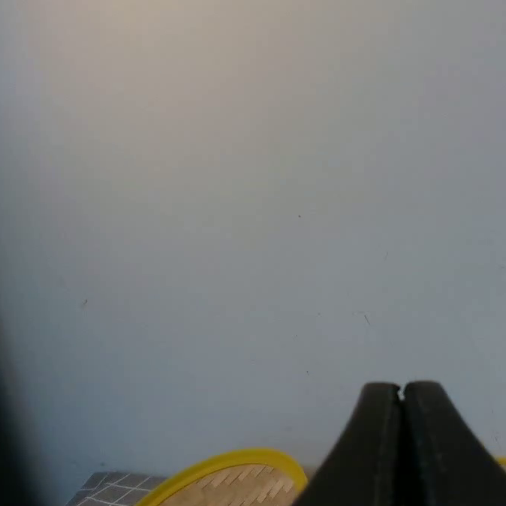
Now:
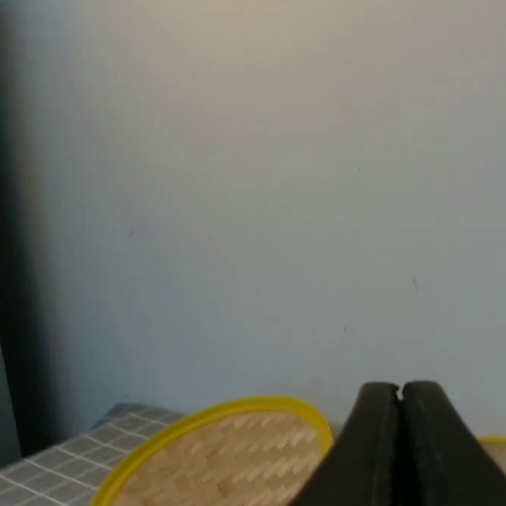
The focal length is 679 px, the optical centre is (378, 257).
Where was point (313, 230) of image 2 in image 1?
[267, 284]
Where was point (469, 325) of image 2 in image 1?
[425, 358]
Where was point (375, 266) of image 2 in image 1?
[330, 312]
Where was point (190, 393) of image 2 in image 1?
[165, 453]
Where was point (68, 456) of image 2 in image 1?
out of view
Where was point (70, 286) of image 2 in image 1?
[32, 363]
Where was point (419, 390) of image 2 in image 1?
on the gripper
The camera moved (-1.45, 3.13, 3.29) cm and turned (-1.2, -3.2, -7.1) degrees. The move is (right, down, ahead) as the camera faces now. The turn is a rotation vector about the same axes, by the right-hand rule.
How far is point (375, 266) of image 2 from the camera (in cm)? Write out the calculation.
In image 1: (330, 312)
Lens distortion: small
With the camera's turn undone = (330, 312) rotated by (1.2, 3.2, 7.1) degrees = (362, 294)
Parallax in y = 294 - 266 = 28 px
Pixels from centre = 294 - 257 = 37 px
Depth = (focal length * move down - pixels from centre * move ahead) / parallax = (679 * 3.13 - 37 * 3.29) / 28 = (2125.27 - 121.73) / 28 = 2003.54 / 28 = 71.6 cm
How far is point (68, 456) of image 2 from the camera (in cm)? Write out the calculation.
In image 1: out of view, so can't triangulate
Depth by eye ≈ 86.6 cm
